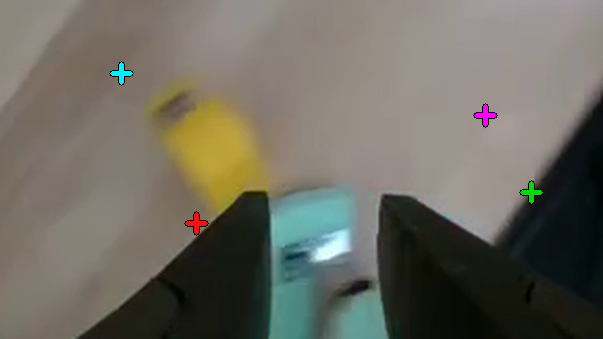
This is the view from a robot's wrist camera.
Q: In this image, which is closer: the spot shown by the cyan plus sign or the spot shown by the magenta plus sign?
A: The spot shown by the cyan plus sign
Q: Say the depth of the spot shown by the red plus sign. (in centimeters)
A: Approx. 19.1 centimeters
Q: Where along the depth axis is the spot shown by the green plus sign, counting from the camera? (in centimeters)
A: Approx. 26.9 centimeters
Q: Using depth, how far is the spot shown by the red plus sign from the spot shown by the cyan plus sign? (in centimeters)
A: Approx. 5.0 centimeters
